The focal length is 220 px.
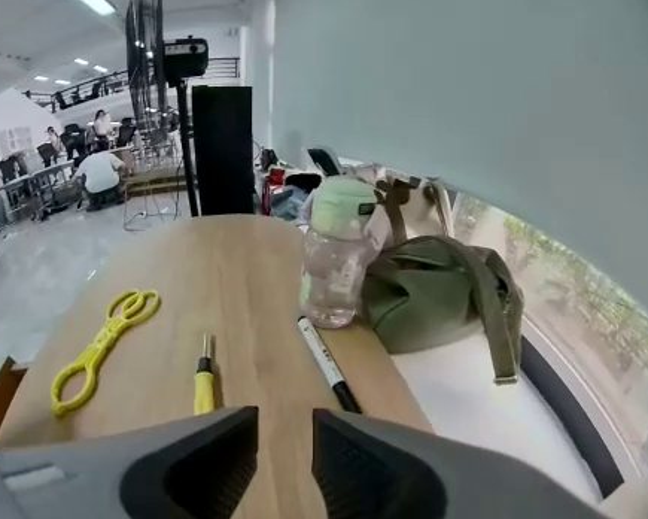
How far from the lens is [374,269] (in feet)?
0.969

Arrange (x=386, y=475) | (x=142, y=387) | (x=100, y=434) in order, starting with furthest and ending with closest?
(x=142, y=387) > (x=100, y=434) > (x=386, y=475)

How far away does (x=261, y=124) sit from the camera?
106.54 inches

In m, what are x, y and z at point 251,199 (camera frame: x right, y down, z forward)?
(-0.552, -0.482, 1.696)

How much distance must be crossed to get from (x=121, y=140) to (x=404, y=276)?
5.711 meters

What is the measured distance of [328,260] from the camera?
10.06 inches

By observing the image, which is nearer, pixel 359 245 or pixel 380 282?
pixel 359 245

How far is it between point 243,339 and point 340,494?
0.725 feet

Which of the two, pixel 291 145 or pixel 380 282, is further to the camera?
pixel 291 145

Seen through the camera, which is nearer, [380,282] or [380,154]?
[380,282]

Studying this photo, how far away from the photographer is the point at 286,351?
25.5 centimetres

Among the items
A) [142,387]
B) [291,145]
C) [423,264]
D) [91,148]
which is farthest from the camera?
[91,148]

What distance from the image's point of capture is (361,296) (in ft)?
0.998

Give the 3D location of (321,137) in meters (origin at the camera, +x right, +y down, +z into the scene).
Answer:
(0.000, -0.597, 1.080)

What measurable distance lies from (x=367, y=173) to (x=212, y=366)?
1.967ft

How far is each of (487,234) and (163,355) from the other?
2.217ft

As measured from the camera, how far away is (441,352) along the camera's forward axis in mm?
357

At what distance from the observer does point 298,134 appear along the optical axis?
1.467 m

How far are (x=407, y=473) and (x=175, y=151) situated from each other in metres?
5.403

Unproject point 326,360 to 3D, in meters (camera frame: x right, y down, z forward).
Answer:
(0.006, 0.111, 0.235)

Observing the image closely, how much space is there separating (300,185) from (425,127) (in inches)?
22.17

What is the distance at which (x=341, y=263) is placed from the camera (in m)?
0.256

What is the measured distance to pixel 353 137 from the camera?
82.3 cm
